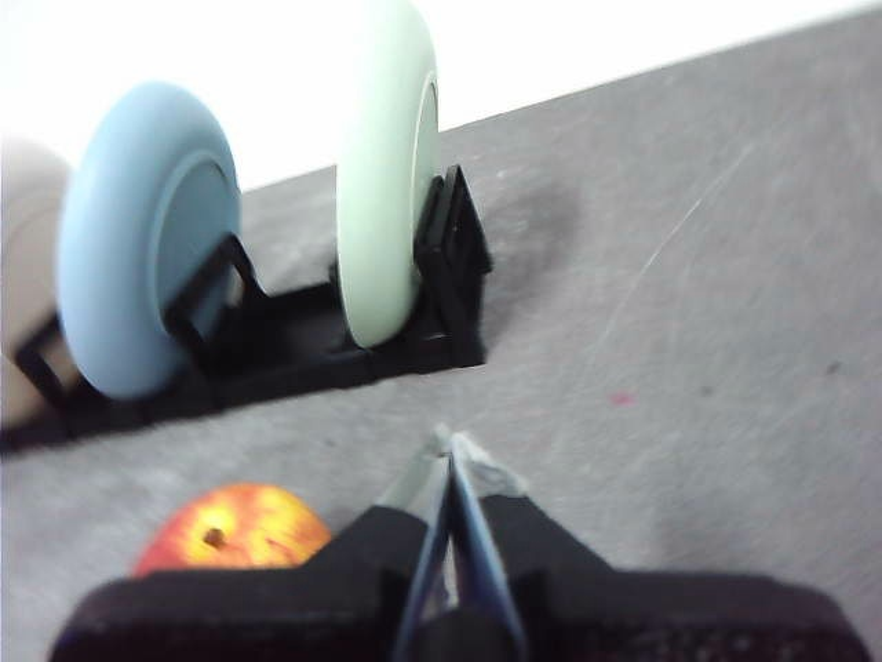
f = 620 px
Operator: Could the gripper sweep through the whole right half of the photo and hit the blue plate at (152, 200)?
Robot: No.
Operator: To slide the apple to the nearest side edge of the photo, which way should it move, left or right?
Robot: Left.
